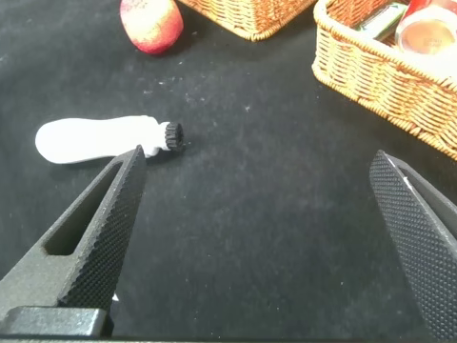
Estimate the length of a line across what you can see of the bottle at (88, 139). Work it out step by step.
Actual size ≈ 15.1 cm
Endpoints: (35, 142), (182, 136)
Size in the image = √((182 − 35)² + (142 − 136)²) = 147 px
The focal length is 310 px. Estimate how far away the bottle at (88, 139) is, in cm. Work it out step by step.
Distance = focal length × actual size / size in the image = 310 × 15.1 / 147 = 31.8 cm
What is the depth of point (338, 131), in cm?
28.6
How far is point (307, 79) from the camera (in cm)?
32.6
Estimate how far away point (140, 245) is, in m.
0.27
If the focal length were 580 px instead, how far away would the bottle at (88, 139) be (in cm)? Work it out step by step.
Distance = focal length × actual size / size in the image = 580 × 15.1 / 147 = 59.6 cm
